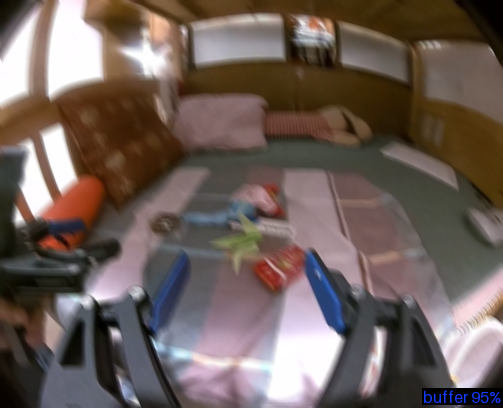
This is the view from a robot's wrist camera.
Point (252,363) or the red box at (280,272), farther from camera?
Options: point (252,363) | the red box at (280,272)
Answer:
the red box at (280,272)
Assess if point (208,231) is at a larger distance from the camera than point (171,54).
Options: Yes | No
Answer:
No
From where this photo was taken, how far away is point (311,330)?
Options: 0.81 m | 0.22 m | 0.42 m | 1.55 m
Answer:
0.22 m
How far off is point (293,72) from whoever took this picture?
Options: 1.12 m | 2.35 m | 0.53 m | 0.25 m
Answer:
1.12 m
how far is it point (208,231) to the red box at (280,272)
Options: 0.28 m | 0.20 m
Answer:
0.20 m
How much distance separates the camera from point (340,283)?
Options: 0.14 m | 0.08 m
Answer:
0.08 m
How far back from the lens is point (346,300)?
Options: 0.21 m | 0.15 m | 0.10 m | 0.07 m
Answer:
0.07 m
